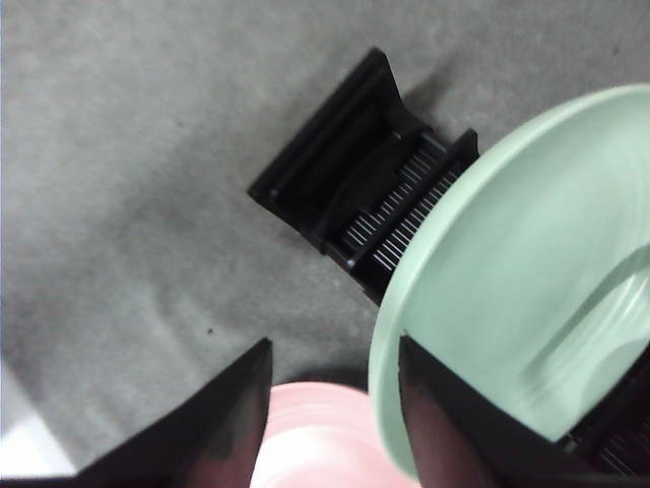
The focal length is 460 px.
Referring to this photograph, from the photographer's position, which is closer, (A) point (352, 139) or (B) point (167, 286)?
(A) point (352, 139)

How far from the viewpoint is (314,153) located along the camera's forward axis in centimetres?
27.4

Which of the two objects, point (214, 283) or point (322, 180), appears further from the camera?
point (214, 283)

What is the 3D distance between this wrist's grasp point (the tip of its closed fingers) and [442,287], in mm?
71

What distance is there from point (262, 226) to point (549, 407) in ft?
0.751

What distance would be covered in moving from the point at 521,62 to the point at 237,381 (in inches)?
12.60

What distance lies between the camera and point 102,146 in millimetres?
414

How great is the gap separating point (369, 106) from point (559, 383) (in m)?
0.199

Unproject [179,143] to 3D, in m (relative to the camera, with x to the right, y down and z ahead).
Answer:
(-0.132, -0.084, 0.393)

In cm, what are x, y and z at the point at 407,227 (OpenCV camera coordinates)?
(4.5, -0.9, 27.7)

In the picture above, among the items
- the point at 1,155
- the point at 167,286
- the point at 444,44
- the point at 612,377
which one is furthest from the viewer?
the point at 1,155

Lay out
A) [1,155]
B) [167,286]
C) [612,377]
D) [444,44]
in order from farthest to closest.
[1,155]
[167,286]
[444,44]
[612,377]

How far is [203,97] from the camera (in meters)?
0.396

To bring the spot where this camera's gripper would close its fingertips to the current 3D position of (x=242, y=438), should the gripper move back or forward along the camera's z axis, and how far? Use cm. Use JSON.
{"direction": "back", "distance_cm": 2.9}

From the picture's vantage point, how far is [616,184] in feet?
0.715

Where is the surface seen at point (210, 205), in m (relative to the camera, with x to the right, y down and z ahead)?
(-0.100, -0.030, 0.373)

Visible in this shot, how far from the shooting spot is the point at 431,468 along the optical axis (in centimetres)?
9.3

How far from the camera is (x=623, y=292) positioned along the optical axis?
258 mm

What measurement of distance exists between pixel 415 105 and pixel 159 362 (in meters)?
0.278

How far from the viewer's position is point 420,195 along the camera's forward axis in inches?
10.30

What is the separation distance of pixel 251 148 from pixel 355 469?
24.9 centimetres

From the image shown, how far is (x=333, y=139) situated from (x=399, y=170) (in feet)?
0.213

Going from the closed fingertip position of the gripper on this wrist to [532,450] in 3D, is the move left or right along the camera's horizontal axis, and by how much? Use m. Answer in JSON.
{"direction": "right", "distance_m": 0.029}

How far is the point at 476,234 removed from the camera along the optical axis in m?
0.178

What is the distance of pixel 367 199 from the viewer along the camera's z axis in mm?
322

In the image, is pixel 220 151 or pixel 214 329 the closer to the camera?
pixel 214 329

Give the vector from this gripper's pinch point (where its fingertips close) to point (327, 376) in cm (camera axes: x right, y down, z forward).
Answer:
(-0.5, 6.5, 19.9)
